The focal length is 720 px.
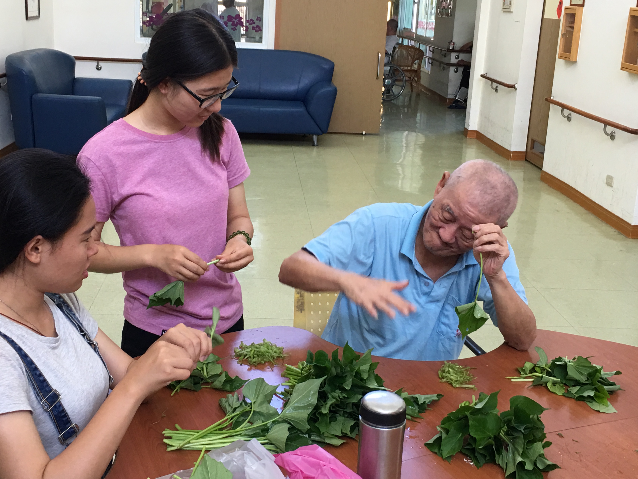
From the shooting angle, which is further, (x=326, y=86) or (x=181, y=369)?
(x=326, y=86)

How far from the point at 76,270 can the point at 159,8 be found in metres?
8.36

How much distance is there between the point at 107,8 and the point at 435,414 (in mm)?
8323

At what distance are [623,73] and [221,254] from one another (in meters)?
5.04

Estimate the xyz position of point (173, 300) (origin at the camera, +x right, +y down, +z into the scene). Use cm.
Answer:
(-38, 16, 187)

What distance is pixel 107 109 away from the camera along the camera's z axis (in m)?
7.72

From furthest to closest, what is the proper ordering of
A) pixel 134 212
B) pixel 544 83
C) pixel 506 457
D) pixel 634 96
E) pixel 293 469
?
pixel 544 83
pixel 634 96
pixel 134 212
pixel 506 457
pixel 293 469

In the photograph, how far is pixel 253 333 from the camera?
80.6 inches

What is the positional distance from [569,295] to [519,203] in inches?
87.3

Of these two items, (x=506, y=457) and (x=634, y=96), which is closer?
(x=506, y=457)

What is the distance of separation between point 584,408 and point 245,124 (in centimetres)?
721

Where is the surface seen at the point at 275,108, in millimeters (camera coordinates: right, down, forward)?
(-522, -1567, 8557)

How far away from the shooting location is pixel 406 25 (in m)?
19.6

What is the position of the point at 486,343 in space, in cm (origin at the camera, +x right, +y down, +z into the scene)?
(89, 55, 385)

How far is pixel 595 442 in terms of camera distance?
1.64 metres

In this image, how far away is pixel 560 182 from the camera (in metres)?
7.23

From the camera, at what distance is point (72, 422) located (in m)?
1.41

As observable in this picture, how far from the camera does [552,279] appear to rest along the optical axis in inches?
190

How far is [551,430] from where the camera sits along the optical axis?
1679 millimetres

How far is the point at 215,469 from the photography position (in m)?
1.17

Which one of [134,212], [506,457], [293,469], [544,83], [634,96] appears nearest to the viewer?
[293,469]

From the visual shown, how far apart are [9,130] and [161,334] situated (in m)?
6.16

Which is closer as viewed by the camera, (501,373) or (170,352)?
(170,352)
